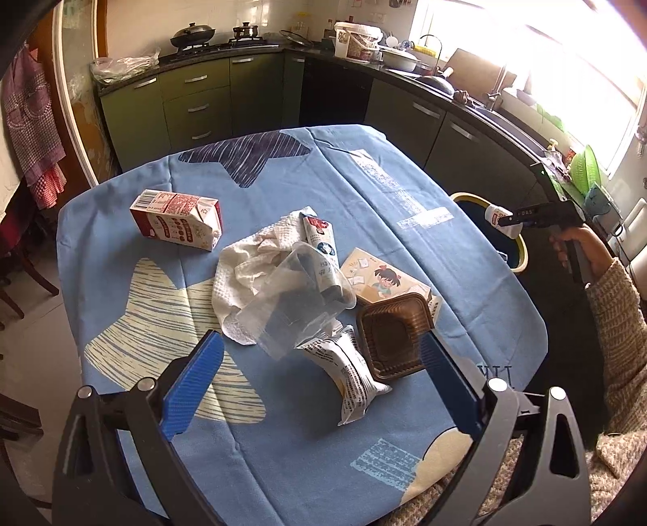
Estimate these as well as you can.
<question>Ranking the surface at (373, 101) and the surface at (517, 262) by distance from the camera, which comes out farther?</question>
<answer>The surface at (373, 101).</answer>
<question>dist the surface at (517, 262) to the surface at (445, 285)? Report lengths in cm.</question>
<answer>31.7cm.</answer>
<question>Can you tell how far the surface at (283, 114) is from the camera? Report lengths in cm.</question>
<answer>165.9cm.</answer>
<question>Looking at this photo, is the surface at (445, 285) or the surface at (290, 332) farther from where the picture was taken?</question>
<answer>The surface at (445, 285).</answer>
<question>Find the distance between the surface at (152, 134) and the camera. Report lengths in cm.</question>
<answer>120.5cm.</answer>
<question>Guess how far the surface at (224, 464) is from the lens. Report lengths in cm.</question>
<answer>14.7cm.</answer>
<question>What is the direct line distance between the surface at (224, 464) and the surface at (290, 332)? Report lengths in cm.</question>
<answer>14.1cm.</answer>
